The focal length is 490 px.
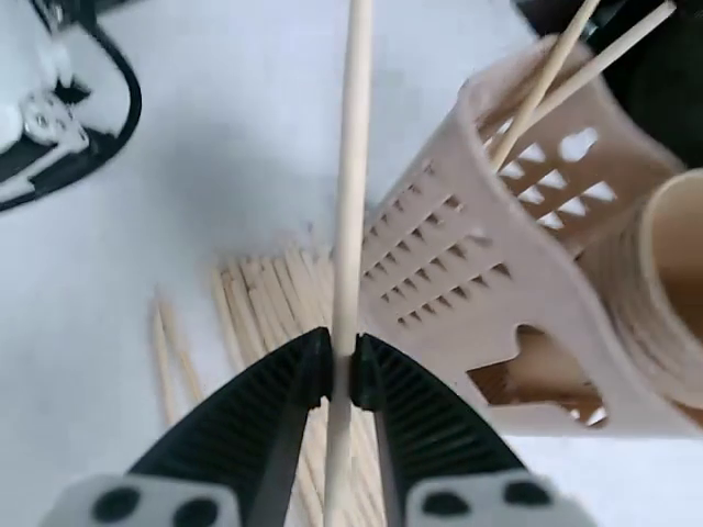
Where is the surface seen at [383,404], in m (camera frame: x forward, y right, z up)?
(0.103, 0.004, -0.029)

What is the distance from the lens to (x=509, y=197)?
17.1 centimetres

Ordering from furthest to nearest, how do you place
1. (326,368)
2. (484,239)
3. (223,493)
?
1. (484,239)
2. (326,368)
3. (223,493)

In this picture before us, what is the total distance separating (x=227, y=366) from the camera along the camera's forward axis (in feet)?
0.889

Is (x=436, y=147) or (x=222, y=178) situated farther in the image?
(x=222, y=178)

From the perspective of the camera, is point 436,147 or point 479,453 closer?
point 479,453

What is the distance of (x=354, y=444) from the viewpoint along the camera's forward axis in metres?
0.279

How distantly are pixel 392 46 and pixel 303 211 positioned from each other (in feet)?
0.545

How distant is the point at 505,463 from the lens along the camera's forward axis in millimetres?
85

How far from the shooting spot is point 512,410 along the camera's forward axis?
0.816 ft

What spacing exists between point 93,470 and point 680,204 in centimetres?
27.9

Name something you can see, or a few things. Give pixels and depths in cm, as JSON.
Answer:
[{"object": "basket", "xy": [494, 286], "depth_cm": 19.9}]

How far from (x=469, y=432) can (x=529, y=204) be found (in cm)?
18.7

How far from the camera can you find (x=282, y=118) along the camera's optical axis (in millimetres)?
336

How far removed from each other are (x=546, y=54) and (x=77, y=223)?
0.245 m

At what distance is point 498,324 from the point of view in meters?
0.212

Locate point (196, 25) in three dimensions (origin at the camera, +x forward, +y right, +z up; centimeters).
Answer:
(33.5, -11.2, 16.1)

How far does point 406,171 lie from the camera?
0.698 ft
